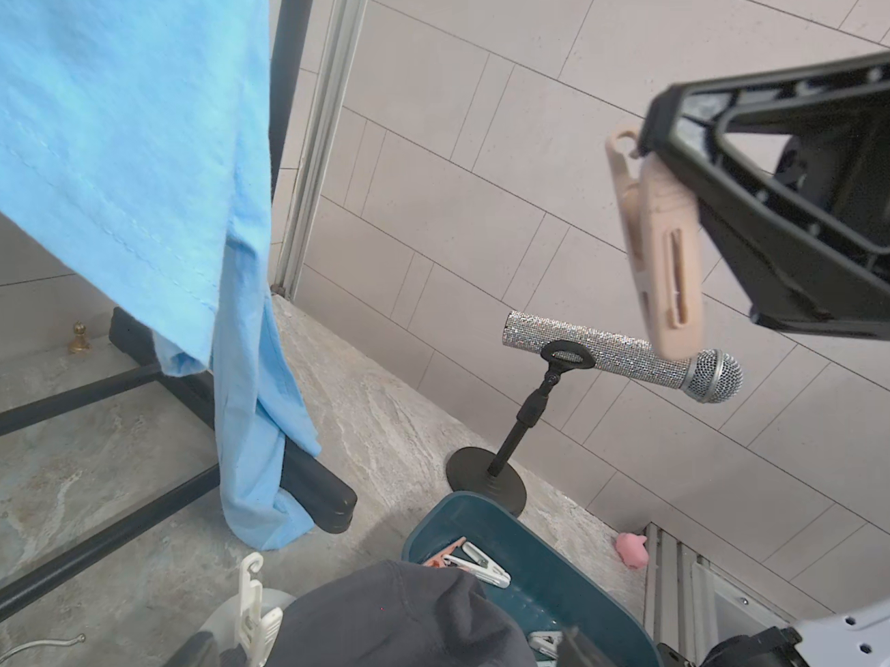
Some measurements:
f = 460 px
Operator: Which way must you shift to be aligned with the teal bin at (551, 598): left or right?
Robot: Right.
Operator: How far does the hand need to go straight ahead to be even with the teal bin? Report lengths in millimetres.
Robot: Roughly 269 mm.
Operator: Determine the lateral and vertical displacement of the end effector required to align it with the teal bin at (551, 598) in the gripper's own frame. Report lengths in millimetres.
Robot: Right 170 mm, down 315 mm.
